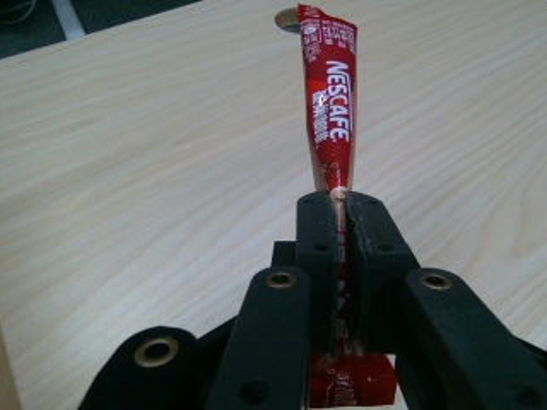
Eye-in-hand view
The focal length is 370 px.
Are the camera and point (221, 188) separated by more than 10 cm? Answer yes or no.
Yes
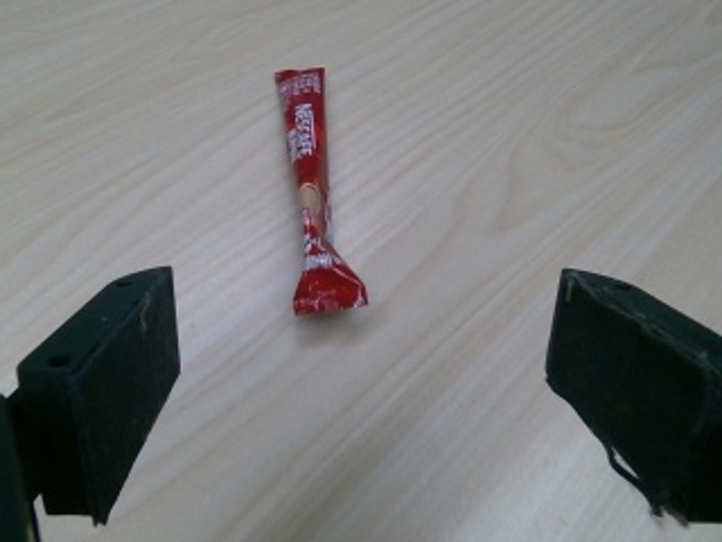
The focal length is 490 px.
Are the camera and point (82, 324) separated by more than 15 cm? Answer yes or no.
No
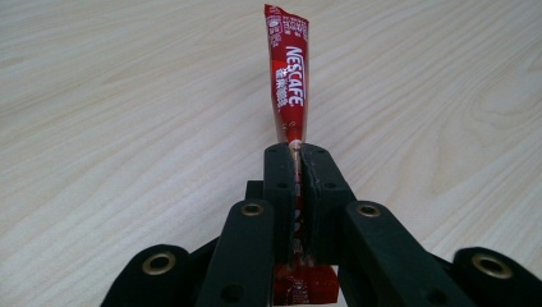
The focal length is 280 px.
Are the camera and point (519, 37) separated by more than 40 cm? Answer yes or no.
No
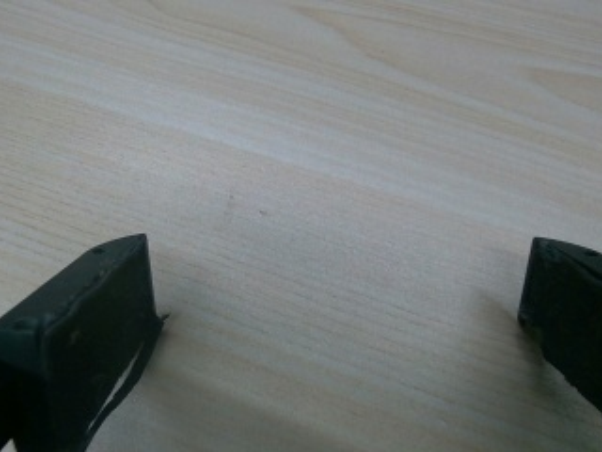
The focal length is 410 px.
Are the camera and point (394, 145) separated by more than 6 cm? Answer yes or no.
Yes
